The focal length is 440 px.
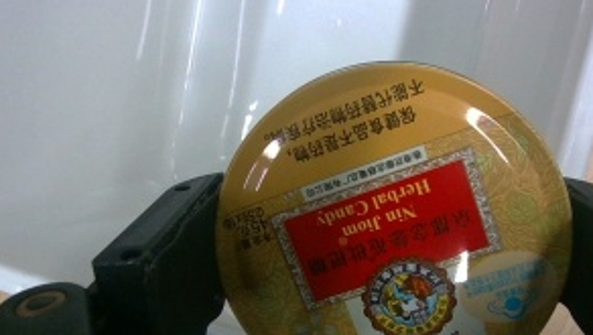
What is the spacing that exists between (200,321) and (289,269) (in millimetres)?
19

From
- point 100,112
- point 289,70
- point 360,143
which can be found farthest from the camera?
point 289,70

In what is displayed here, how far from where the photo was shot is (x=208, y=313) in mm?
85

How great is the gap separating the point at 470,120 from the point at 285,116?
32 mm

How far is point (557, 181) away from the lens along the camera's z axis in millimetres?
75

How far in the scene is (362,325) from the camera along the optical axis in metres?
0.083

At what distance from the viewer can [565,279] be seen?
0.258 feet

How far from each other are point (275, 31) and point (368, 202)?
0.182m

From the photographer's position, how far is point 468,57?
0.222 meters

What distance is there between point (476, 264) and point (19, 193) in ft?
0.513

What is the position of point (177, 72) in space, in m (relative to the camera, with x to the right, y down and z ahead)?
(-0.063, -0.051, 0.249)

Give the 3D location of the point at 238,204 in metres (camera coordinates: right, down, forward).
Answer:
(-0.011, 0.007, 0.084)

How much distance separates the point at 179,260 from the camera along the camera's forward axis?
7.5cm

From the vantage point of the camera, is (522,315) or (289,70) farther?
(289,70)

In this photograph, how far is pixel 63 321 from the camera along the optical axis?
0.205 ft

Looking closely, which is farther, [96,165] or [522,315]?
[96,165]

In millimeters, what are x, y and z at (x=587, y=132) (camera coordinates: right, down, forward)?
(70, -8, 99)

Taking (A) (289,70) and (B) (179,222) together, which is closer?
(B) (179,222)

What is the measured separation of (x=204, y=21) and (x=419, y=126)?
0.199m

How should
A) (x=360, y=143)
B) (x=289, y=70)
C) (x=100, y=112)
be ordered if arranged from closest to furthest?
1. (x=360, y=143)
2. (x=100, y=112)
3. (x=289, y=70)

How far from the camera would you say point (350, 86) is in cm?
7.7

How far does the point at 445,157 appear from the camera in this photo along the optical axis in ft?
0.248
